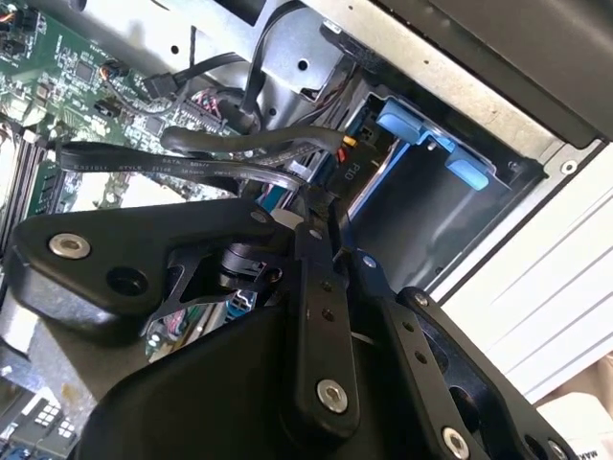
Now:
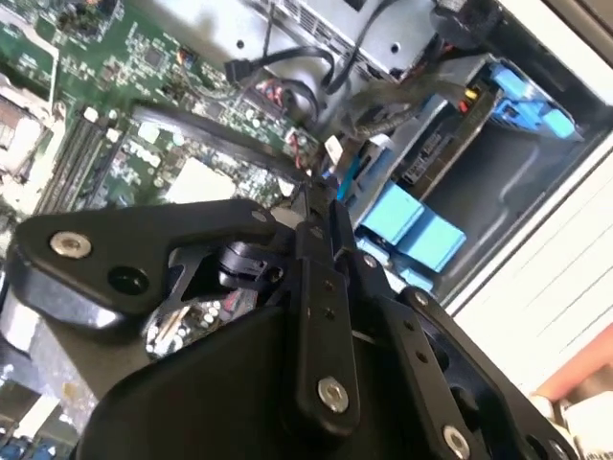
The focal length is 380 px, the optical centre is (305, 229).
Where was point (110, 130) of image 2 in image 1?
[50, 152]
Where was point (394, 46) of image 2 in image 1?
[301, 63]
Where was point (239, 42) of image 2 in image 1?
[174, 48]
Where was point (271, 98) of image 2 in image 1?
[209, 109]
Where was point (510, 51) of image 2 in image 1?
[402, 86]
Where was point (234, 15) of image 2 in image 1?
[163, 18]
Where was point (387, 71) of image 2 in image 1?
[298, 91]
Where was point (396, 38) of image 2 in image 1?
[302, 54]
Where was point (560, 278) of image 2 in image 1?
[562, 291]
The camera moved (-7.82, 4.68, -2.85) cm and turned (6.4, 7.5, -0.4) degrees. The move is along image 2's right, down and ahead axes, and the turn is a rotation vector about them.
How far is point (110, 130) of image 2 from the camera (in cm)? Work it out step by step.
In image 1: (50, 152)
Lens distortion: small
Without the rotation = (50, 152) rotated by (-6.4, -7.5, 0.4) degrees = (-24, 188)
Disparity in x = -24 − 110 = -134 px
Pixels from centre = -24 − 305 = -329 px
Depth = (focal length × move right − pixels from centre × move ahead) ÷ disparity = (380 × (-7.82) − (-329) × (-2.85)) ÷ (-134) = (-2971.6 − 937.65) ÷ (-134) = -3909.25 ÷ (-134) = 29.2 cm
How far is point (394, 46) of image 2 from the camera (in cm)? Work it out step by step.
In image 1: (301, 63)
Lens distortion: small
Without the rotation = (301, 63) rotated by (-6.4, -7.5, 0.4) degrees = (253, 110)
Disparity in x = 253 − 394 = -141 px
Pixels from centre = 253 − 305 = -52 px
Depth = (focal length × move right − pixels from centre × move ahead) ÷ disparity = (380 × (-7.82) − (-52) × (-2.85)) ÷ (-141) = (-2971.6 − 148.2) ÷ (-141) = -3119.8 ÷ (-141) = 22.1 cm
